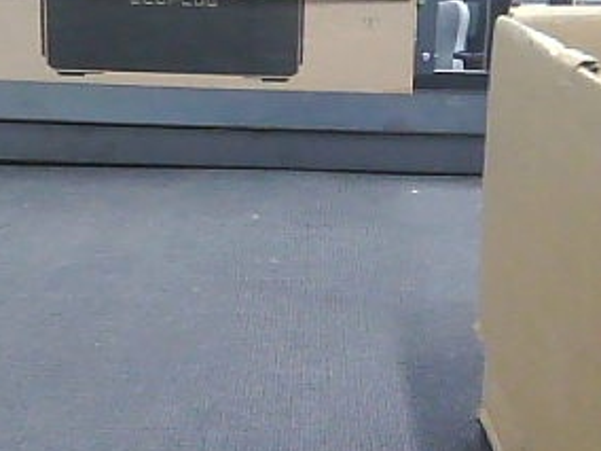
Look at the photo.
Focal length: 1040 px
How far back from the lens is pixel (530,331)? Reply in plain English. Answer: It's 394 mm away.
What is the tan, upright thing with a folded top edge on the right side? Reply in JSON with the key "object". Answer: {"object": "cardboard box"}
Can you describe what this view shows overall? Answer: The view looks across a mostly bare floor toward a low ledge or step running along the back. On the ledge is a brown surface with a large dark rectangle on it, and a cardboard box stands close by on the right. A small opening at the top right shows something pale in the background.
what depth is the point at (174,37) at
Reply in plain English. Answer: Approximately 1017 mm.
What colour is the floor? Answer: The floor is a bluish grey.
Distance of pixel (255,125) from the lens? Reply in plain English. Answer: Approximately 1020 mm.
